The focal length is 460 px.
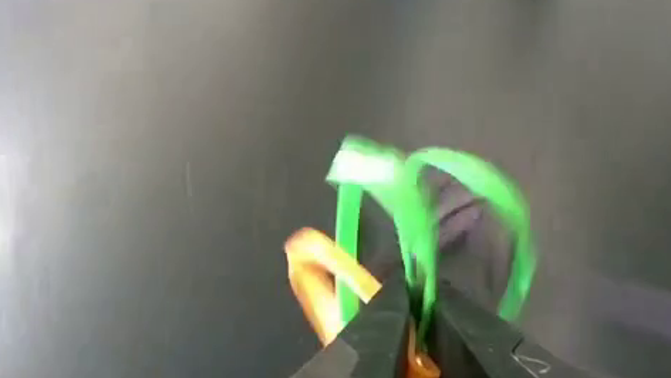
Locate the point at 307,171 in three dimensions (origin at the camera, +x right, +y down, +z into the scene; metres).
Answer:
(-0.008, -0.005, 0.148)

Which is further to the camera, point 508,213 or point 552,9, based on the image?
point 552,9

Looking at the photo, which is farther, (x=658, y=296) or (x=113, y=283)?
(x=113, y=283)

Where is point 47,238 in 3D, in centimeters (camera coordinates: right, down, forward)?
(-9.2, 1.6, 15.5)

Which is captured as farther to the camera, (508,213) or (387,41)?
(387,41)

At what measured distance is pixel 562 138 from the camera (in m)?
0.137

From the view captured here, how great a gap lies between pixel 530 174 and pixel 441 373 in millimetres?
77

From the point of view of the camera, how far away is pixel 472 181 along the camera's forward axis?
0.449 ft

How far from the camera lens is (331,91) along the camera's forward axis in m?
0.158

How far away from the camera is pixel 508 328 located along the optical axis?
2.91 inches

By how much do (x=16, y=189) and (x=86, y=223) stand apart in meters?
0.031

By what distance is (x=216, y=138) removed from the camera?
0.521 feet

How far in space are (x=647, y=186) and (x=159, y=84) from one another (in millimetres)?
164

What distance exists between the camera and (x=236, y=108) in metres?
0.162

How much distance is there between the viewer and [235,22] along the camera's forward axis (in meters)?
0.177

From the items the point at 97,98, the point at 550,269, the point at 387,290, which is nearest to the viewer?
the point at 387,290

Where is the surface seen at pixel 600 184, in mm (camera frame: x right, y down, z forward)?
(78, -2, 129)

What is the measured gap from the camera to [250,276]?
0.138 m

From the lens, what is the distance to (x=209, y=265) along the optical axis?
14.1 cm

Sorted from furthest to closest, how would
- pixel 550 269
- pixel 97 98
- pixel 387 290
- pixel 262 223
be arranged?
pixel 97 98
pixel 262 223
pixel 550 269
pixel 387 290

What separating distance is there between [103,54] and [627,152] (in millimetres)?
185

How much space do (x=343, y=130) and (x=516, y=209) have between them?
0.197 feet

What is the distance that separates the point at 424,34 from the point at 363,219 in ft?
0.230
